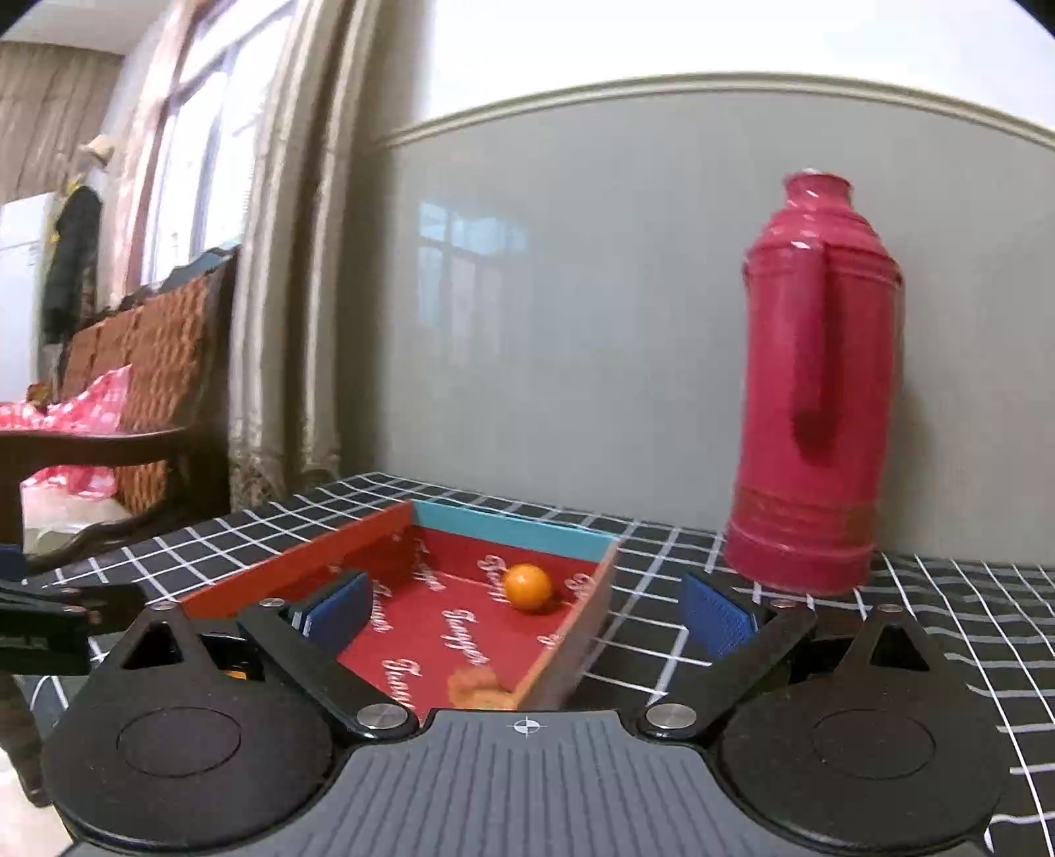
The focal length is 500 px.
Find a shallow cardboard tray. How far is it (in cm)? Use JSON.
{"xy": [515, 531], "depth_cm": 34.6}
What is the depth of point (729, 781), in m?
0.043
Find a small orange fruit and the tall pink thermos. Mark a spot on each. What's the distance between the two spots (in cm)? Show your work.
Small orange fruit: at (527, 586), depth ≈ 31.8 cm
Tall pink thermos: at (818, 395), depth ≈ 29.9 cm
Offset across the image ≈ 24.0 cm
Depth offset = 31.8 - 29.9 = 1.9 cm
Straight-line distance = √(offset across the image² + depth offset²) = √(24.0² + 1.9²) = 24.1 cm
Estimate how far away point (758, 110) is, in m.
0.424
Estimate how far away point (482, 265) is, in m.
0.621
